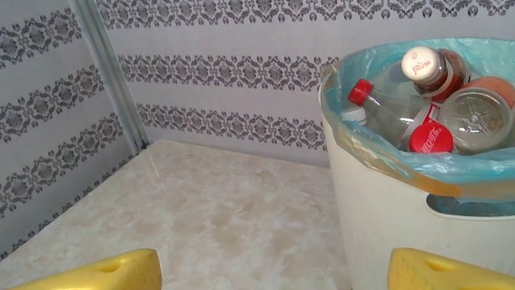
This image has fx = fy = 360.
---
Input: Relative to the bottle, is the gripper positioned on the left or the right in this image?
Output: left
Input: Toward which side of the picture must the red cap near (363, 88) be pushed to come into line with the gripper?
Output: left
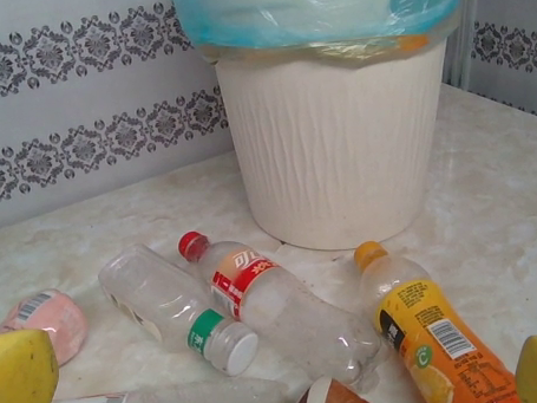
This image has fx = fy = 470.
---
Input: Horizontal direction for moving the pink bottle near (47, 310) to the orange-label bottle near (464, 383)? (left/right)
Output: right
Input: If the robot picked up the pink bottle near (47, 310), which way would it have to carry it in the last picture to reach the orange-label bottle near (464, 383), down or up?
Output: down
